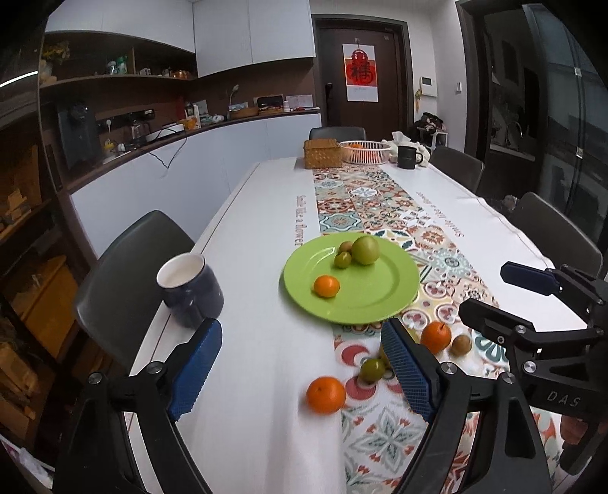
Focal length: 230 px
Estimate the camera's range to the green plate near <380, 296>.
about 335 millimeters
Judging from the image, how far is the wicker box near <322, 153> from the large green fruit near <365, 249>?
about 677 millimeters
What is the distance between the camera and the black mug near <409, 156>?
about 865 millimeters
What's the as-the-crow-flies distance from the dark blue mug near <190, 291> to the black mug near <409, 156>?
about 973 millimeters
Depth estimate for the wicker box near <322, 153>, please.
about 903 millimeters
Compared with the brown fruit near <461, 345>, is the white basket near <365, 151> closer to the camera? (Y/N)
N
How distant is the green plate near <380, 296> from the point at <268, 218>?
about 366 millimeters
